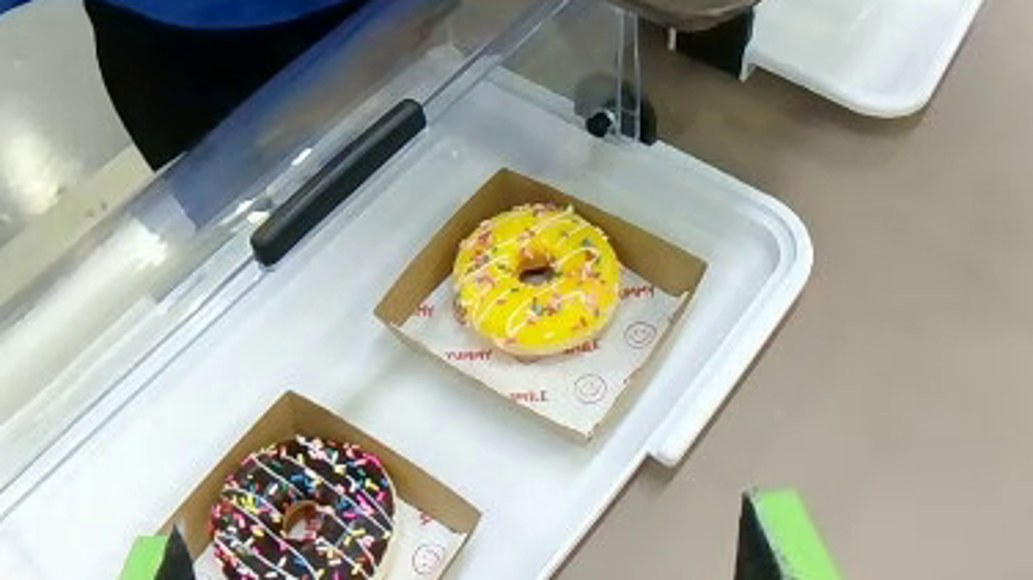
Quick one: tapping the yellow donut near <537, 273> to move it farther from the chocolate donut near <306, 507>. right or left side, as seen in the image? Left
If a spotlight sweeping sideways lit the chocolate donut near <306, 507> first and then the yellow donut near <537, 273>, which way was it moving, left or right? Right
